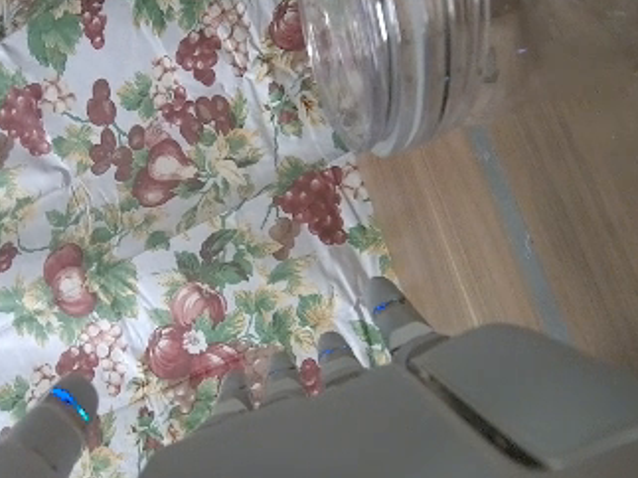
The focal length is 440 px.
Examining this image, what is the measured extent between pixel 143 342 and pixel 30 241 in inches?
8.35

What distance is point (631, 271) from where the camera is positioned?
0.702 ft

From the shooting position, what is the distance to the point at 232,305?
0.515 metres

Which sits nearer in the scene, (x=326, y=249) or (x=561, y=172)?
(x=561, y=172)

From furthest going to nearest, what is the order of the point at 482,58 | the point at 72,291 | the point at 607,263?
the point at 72,291 → the point at 607,263 → the point at 482,58

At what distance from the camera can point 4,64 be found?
55.7cm

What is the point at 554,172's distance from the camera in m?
0.245

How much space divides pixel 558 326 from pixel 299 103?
15.30 inches

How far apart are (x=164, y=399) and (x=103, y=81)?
0.404 metres

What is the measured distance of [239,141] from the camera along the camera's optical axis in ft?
1.869

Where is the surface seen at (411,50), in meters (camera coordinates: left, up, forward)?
(-0.023, 0.048, 0.140)

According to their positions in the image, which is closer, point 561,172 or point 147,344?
point 561,172

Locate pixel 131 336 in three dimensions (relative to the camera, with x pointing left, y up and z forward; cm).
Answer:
(23.7, -11.3, 51.0)

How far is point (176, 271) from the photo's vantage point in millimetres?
518

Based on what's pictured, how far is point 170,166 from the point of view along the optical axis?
1.841ft

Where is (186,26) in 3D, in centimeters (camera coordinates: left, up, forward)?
(17.8, 25.7, 58.0)

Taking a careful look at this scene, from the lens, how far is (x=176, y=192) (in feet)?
1.816

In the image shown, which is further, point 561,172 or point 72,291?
point 72,291

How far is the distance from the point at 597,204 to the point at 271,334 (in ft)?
1.164

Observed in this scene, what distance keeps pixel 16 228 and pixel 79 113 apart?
0.173m

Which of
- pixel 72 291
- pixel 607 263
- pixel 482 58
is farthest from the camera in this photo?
pixel 72 291

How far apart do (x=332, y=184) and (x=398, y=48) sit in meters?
0.411

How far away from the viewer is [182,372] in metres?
0.508
